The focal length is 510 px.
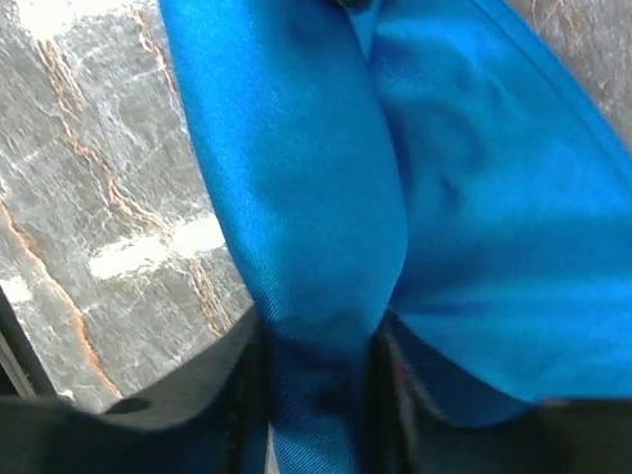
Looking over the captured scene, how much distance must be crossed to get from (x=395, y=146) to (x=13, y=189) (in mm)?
108

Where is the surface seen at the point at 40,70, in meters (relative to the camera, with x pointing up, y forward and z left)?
(0.044, 0.133, 0.072)

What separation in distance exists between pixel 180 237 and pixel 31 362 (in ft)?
0.221

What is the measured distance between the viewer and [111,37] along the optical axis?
130 mm

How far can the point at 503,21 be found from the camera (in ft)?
0.411

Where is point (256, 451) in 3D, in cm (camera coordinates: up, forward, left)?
(-4.2, 9.8, 1.1)

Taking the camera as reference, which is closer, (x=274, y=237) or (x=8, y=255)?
(x=274, y=237)

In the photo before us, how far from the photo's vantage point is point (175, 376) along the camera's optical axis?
0.090 meters

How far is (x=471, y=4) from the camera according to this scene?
12.4cm

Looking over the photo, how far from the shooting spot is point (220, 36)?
9.9cm

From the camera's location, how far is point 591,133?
0.134 m

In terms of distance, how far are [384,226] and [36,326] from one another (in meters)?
0.114

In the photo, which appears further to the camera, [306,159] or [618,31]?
[618,31]

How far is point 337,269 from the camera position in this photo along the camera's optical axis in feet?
0.368

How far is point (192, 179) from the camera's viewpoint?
142 mm

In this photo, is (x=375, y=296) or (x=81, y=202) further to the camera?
(x=81, y=202)

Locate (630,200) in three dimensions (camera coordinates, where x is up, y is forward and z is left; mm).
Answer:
(10, 139, -89)

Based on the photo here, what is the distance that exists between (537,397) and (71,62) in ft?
0.550

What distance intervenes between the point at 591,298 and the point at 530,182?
0.133ft

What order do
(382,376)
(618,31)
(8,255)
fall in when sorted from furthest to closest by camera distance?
(8,255), (618,31), (382,376)

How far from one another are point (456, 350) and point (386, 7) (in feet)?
0.325

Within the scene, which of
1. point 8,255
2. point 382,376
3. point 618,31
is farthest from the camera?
point 8,255

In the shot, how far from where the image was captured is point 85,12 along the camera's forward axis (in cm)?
12.8
